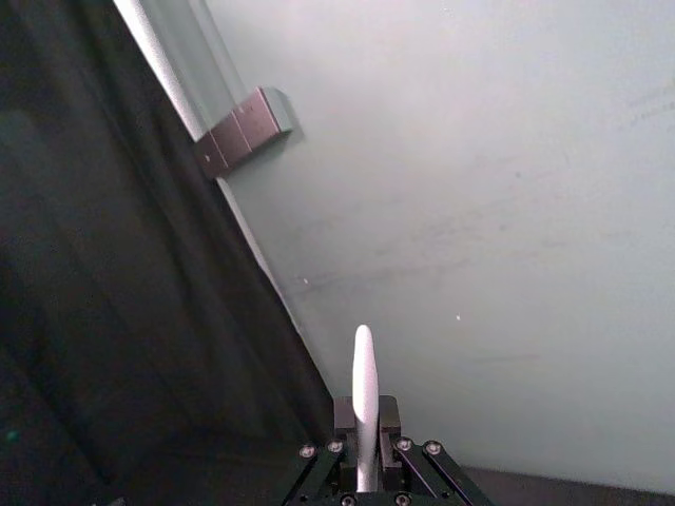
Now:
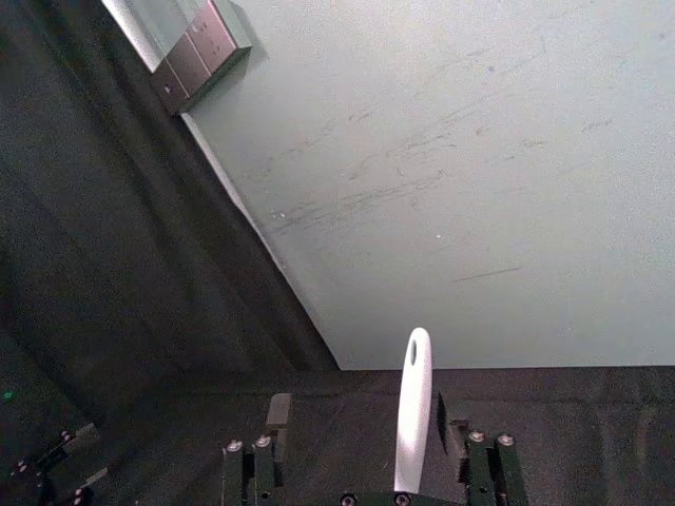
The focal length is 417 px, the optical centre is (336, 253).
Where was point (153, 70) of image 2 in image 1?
[196, 139]
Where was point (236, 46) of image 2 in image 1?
[279, 129]
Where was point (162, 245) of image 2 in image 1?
[188, 302]
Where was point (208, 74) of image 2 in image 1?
[248, 149]
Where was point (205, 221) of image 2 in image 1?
[230, 281]
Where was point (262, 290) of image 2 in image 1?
[279, 351]
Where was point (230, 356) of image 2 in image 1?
[242, 415]
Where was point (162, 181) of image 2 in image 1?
[194, 242]
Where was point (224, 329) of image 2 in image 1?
[239, 388]
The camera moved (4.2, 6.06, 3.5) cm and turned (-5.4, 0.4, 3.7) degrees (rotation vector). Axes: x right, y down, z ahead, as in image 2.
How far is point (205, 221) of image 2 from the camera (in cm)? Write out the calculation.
In image 1: (230, 281)
Lens distortion: small
With the camera's turn undone = (230, 281) rotated by (5.4, -0.4, -3.7) degrees = (228, 249)
Shift in y = 249 − 221 = 28 px
Pixels from centre = 249 − 253 = -4 px
Depth = (focal length × move down − pixels from centre × move ahead) ÷ shift = (417 × 6.06 − (-4) × 3.5) ÷ 28 = (2527.02 − (-14)) ÷ 28 = 2541.02 ÷ 28 = 90.8 cm
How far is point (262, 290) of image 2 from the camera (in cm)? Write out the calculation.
In image 1: (279, 351)
Lens distortion: small
With the camera's turn undone = (279, 351) rotated by (5.4, -0.4, -3.7) degrees = (282, 314)
Shift in y = 314 − 290 = 24 px
Pixels from centre = 314 − 253 = 61 px
Depth = (focal length × move down − pixels from centre × move ahead) ÷ shift = (417 × 6.06 − 61 × 3.5) ÷ 24 = (2527.02 − 213.5) ÷ 24 = 2313.52 ÷ 24 = 96.4 cm
